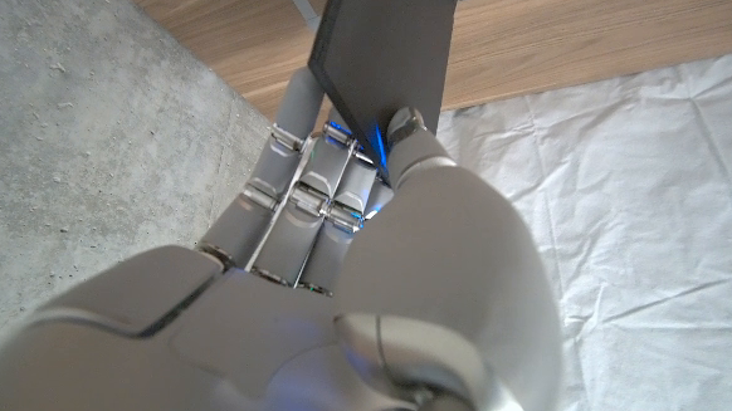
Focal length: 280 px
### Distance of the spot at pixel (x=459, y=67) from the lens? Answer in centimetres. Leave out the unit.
47.6

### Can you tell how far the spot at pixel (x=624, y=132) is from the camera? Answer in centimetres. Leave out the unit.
44.6

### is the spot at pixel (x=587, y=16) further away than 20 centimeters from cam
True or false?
True.

